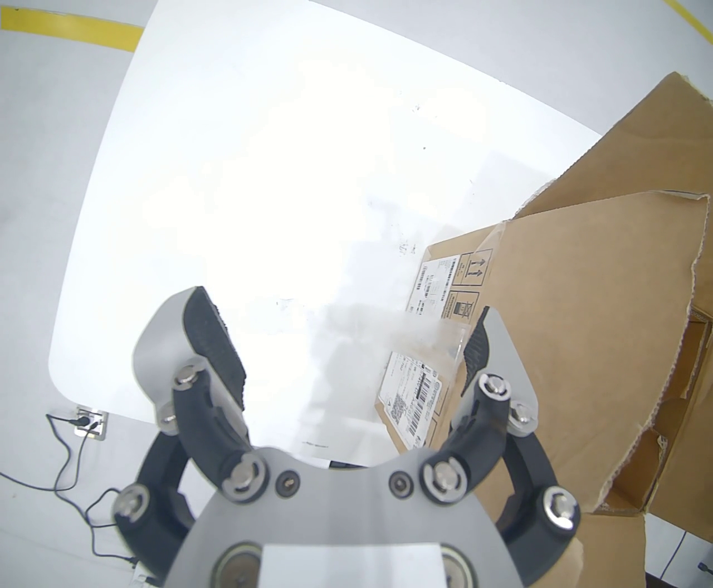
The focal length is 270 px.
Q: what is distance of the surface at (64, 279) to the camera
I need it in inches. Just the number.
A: 12.1
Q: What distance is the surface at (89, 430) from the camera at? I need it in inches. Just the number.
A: 33.2
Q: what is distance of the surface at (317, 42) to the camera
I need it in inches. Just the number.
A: 12.9
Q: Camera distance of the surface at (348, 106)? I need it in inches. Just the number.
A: 13.4
